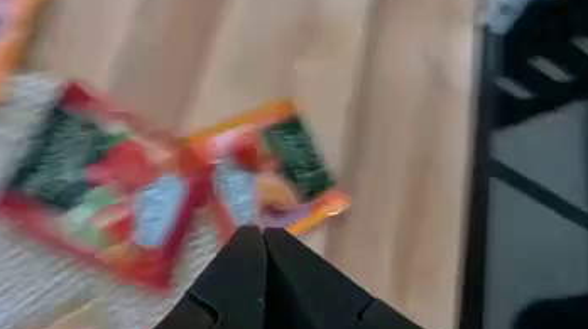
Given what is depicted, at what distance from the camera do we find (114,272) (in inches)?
8.27

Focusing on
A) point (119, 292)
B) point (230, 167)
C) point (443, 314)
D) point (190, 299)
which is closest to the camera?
point (190, 299)

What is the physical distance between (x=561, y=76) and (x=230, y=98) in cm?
43.7

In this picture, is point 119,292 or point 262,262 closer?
point 262,262

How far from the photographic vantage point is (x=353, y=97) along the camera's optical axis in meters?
0.328

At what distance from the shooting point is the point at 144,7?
10.40 inches

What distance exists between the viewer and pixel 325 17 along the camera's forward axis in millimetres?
334

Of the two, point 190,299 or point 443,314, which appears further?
point 443,314

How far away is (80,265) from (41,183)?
0.118ft

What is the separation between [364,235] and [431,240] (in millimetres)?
50

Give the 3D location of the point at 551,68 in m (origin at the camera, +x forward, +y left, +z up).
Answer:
(0.585, -0.255, 0.097)

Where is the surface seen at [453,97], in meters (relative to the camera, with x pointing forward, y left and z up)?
(0.380, -0.104, 0.045)

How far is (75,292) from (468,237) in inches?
9.31

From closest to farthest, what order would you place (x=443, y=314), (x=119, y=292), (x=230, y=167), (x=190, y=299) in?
(x=190, y=299), (x=119, y=292), (x=230, y=167), (x=443, y=314)

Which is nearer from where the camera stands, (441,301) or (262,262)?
(262,262)

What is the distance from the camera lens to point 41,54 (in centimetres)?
22.7

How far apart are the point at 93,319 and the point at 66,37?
0.125 m

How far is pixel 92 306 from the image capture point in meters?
0.202

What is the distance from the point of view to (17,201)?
0.197 metres

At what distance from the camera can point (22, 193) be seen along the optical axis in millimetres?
198

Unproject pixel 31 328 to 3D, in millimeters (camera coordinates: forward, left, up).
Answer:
(185, 94, -59)

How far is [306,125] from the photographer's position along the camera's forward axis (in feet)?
0.982

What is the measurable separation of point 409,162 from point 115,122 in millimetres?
180
